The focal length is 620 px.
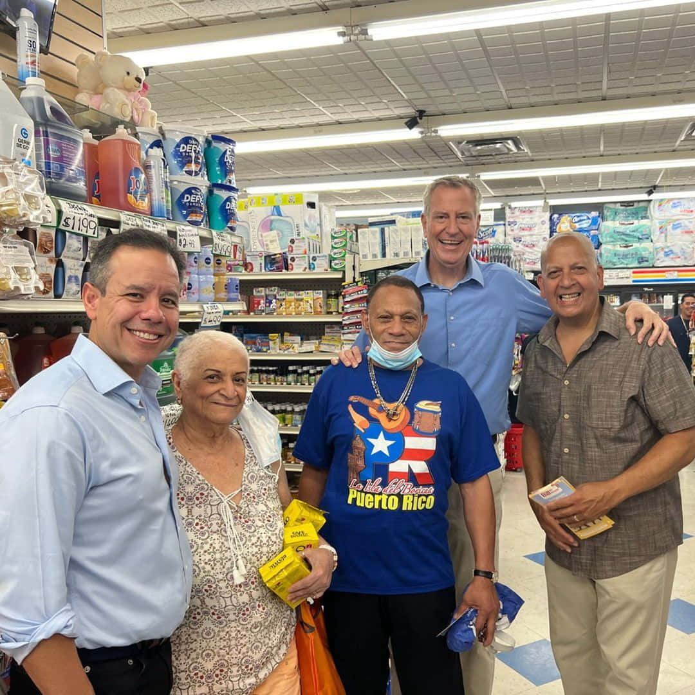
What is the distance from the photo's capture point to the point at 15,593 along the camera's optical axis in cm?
115

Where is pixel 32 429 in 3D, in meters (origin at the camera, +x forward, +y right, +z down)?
(1.18, -0.59, 0.15)

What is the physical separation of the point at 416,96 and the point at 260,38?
10.7 ft

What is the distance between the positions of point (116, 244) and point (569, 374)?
5.44 feet

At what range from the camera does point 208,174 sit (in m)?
2.79

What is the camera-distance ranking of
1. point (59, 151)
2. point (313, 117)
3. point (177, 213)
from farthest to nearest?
1. point (313, 117)
2. point (177, 213)
3. point (59, 151)

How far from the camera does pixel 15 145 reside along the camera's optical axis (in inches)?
64.9

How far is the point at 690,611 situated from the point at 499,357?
2.69 metres

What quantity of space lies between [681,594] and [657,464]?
2775 mm

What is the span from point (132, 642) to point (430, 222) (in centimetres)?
188

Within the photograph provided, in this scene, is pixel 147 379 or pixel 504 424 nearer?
pixel 147 379

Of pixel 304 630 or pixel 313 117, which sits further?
pixel 313 117

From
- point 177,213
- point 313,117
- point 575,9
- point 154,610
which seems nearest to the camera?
point 154,610

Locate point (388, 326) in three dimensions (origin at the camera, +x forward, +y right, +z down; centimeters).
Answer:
(213, 14, -7)

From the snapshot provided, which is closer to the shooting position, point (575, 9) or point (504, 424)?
point (504, 424)

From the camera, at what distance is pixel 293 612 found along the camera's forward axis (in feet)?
6.35

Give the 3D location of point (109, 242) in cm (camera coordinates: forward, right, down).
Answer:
(142, -54, -24)

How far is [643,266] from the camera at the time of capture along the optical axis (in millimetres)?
8836

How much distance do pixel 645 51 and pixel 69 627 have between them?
26.7 ft

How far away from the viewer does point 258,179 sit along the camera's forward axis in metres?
13.3

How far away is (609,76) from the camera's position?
25.9ft

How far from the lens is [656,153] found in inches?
438

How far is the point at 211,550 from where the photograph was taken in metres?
1.73
